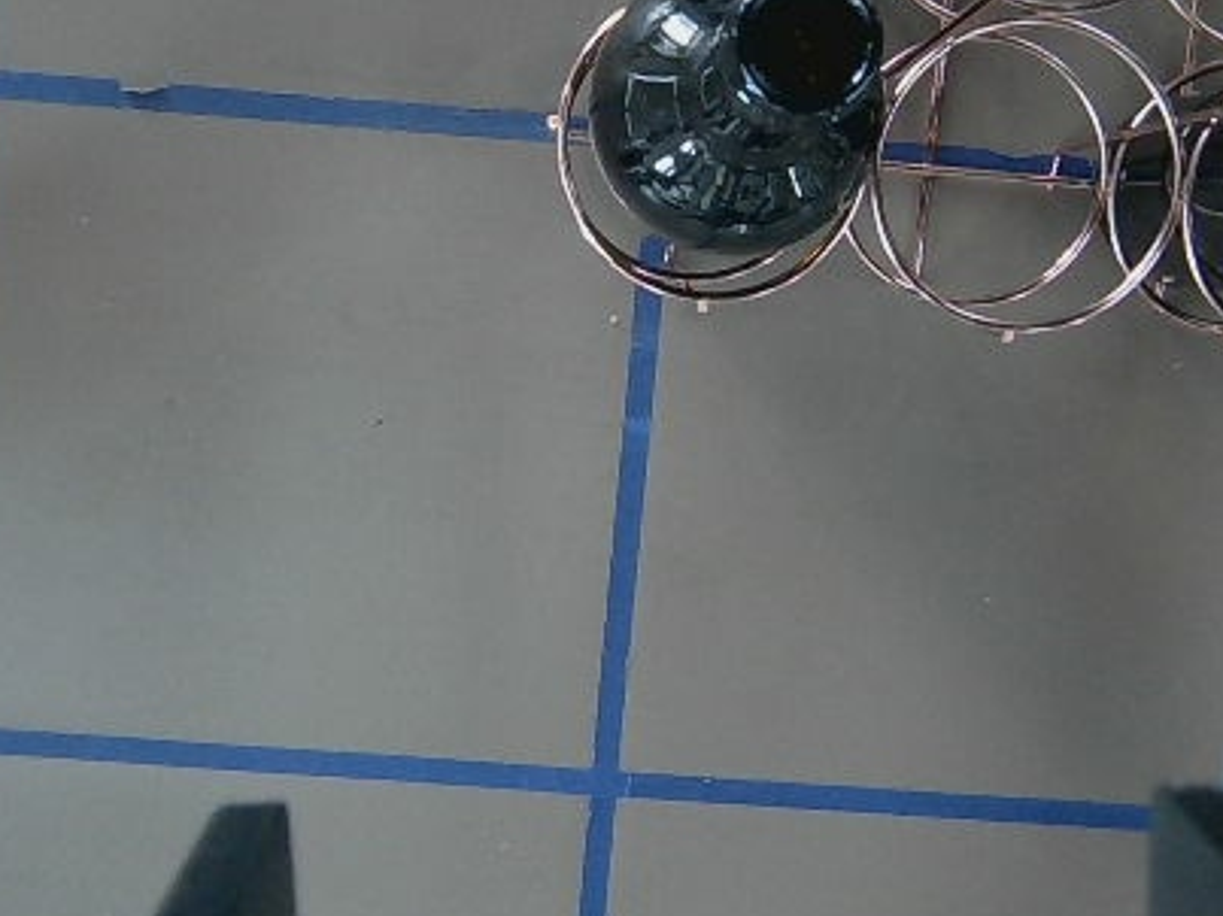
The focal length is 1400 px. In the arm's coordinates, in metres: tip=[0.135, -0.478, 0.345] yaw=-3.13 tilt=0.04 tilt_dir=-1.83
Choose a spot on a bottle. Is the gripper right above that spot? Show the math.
Bottle: pixel (738, 86)
Going straight down, the gripper lands at: (635, 412)
Error right in the image ≈ 0.013 m
Error up in the image ≈ 0.092 m
Image right, in the arm's axes = (cos(yaw), sin(yaw)) = (cos(-3.13), sin(-3.13)) = (-1.000, -0.012)
Image up, in the arm's axes = (-sin(yaw), cos(yaw)) = (0.012, -1.000)
Move = error right × image right + error up × image up = 0.013 × (-1.000, -0.012) + 0.092 × (0.012, -1.000) = (-0.012, -0.092) m
Goal = tip + move = (0.135, -0.478) + (-0.012, -0.092) = (0.123, -0.570) m
Length of the move = √((-0.012)² + (-0.092)²) = 0.093 m
Lined up (within 0.02 m)? 0.093 ≥ 0.02, so no
